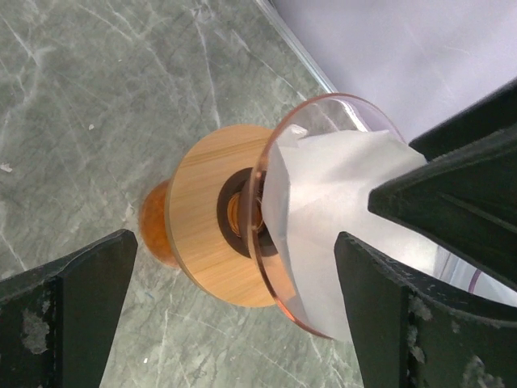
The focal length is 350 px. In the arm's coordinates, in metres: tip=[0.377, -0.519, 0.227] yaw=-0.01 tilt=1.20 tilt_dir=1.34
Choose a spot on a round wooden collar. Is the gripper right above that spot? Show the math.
Round wooden collar: pixel (224, 272)
Where the gripper would land: (184, 248)
Gap right in the picture ≈ 0.026 m
Gap up in the picture ≈ -0.013 m
Picture right, in the arm's axes = (cos(yaw), sin(yaw)) = (cos(-0.01), sin(-0.01)) = (1.000, -0.010)
Picture up, in the arm's axes = (-sin(yaw), cos(yaw)) = (0.010, 1.000)
Move = gap right * picture right + gap up * picture up = 0.026 * (1.000, -0.010) + (-0.013) * (0.010, 1.000) = (0.026, -0.013) m
Target = tip + move = (0.377, -0.519) + (0.026, -0.013) = (0.403, -0.532) m
Distance to move = sqrt(0.026^2 + (-0.013)^2) = 0.029 m
Lined up (within 0.02 m)? 0.029 >= 0.02, so no
